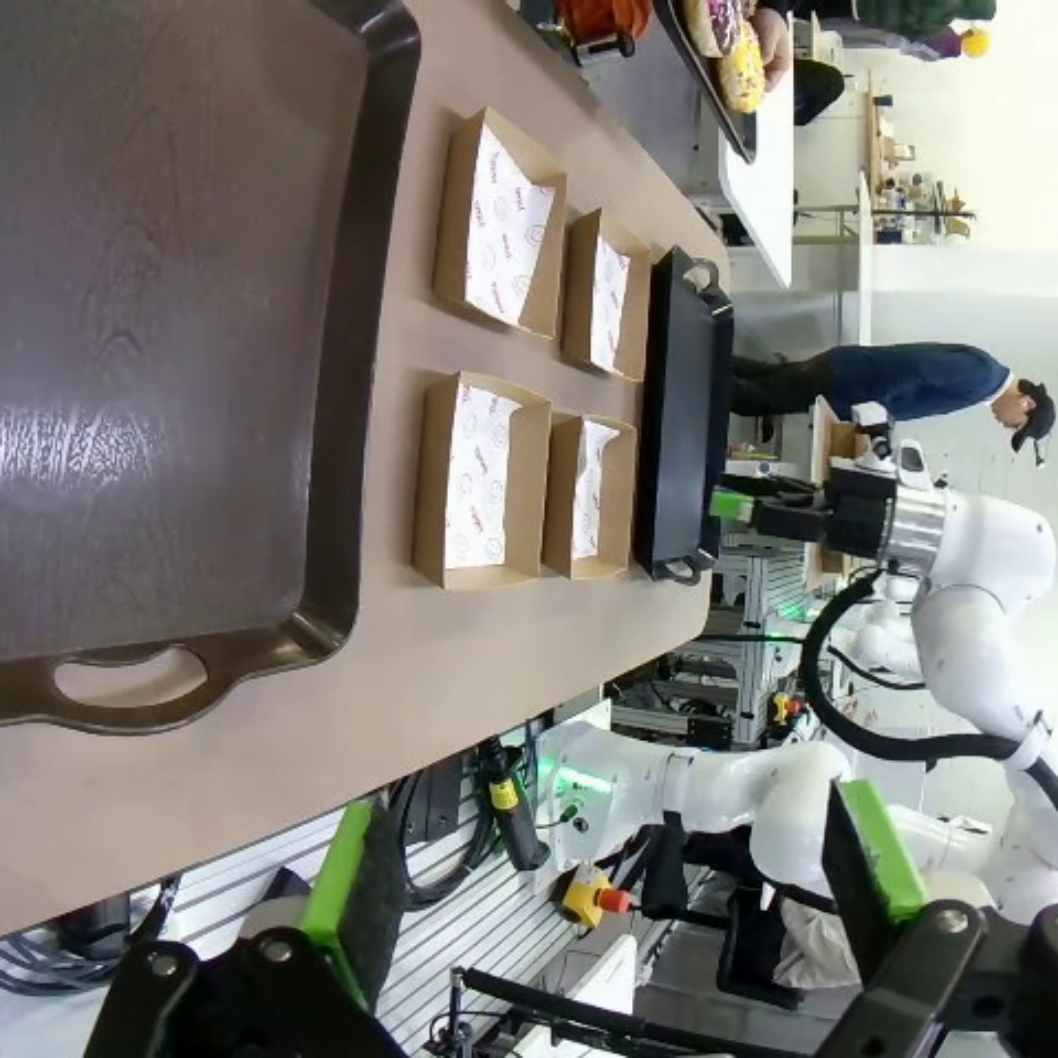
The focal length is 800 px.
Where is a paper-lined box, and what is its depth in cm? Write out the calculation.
Pixel: (483, 457)
Edge pixels: (473, 589), (490, 378)
Apparent span = √((490 − 473)² + (589 − 378)²) = 212 px
True span ≈ 15.7 cm
Depth = focal length × true span ÷ apparent span = 800 × 15.7 ÷ 212 = 59.2 cm
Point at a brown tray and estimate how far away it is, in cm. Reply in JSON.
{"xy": [170, 170], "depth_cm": 29.7}
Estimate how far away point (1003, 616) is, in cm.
70.3
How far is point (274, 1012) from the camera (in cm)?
7.8
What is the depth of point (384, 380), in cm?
47.8
